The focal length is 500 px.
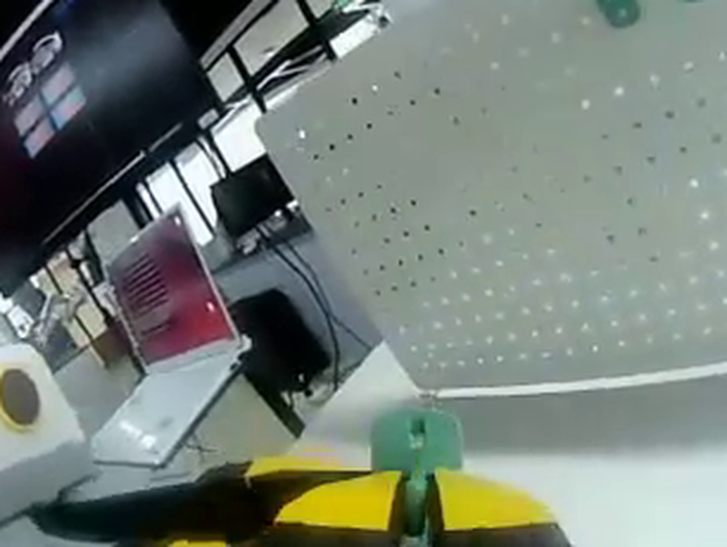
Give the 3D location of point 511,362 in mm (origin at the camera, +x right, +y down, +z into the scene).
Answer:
(147, 91, 482)

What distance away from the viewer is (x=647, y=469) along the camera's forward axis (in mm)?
319

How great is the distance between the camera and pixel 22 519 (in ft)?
0.444

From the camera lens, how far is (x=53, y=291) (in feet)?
14.276

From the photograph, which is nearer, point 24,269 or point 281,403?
point 24,269

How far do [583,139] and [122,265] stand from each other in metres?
0.856

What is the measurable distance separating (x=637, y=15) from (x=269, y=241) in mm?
2752

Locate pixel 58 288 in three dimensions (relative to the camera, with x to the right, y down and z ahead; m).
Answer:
(-2.998, 0.201, 4.276)

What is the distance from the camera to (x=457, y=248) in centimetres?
44.1

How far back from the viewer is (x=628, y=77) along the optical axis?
0.274 metres

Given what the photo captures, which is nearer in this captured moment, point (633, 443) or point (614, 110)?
point (614, 110)

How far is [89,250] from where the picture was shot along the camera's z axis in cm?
379.1

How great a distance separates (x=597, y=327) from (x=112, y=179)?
672 mm

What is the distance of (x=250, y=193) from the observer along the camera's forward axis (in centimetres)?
303.8

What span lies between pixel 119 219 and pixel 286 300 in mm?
2911

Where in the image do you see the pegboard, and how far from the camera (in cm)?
(711, 151), 26.5 cm

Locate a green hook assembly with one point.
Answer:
(419, 441)

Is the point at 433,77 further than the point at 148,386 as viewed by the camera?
No

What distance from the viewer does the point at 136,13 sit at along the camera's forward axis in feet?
1.937
